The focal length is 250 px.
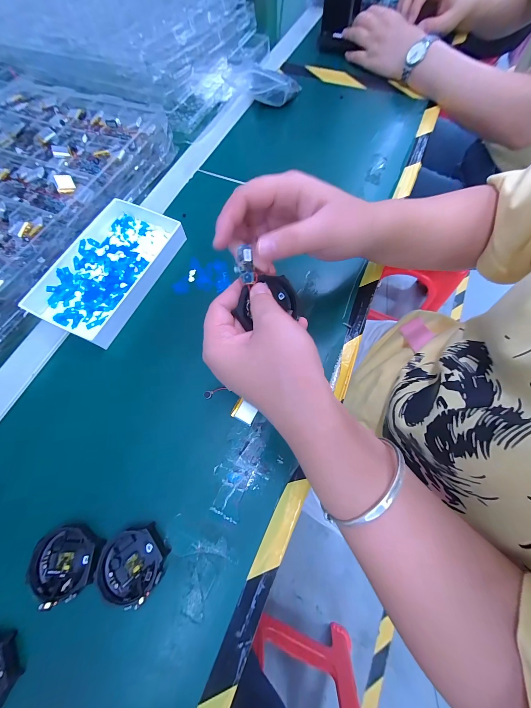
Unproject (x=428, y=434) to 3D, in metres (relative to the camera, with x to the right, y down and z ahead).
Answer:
(0.128, 0.063, 0.197)

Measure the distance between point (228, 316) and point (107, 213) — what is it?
0.27 metres

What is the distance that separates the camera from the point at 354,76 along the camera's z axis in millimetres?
451

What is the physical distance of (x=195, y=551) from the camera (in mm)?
210

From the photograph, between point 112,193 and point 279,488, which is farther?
point 112,193

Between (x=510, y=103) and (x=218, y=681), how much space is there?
74.0cm

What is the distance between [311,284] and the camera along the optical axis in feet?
0.98

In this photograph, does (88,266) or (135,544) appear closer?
(135,544)

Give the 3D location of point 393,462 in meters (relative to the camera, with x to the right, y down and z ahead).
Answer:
(0.077, 0.065, 0.152)

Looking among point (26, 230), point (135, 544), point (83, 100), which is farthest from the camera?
point (83, 100)

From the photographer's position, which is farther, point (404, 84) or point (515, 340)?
point (404, 84)

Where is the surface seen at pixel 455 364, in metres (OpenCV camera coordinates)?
(0.182, 0.010, 0.241)

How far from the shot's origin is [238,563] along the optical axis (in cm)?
20.3

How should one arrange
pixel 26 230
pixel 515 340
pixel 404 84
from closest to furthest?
pixel 515 340, pixel 26 230, pixel 404 84

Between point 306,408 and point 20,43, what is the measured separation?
29.46 inches

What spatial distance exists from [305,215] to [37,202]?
338mm

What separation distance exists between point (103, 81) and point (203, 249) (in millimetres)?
353

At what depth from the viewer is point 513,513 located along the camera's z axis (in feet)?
0.49

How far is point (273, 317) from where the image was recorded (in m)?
0.15

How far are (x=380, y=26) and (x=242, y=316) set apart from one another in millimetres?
603

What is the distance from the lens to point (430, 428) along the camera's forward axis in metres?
0.20

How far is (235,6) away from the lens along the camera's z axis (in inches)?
17.36

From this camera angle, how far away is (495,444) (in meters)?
0.15
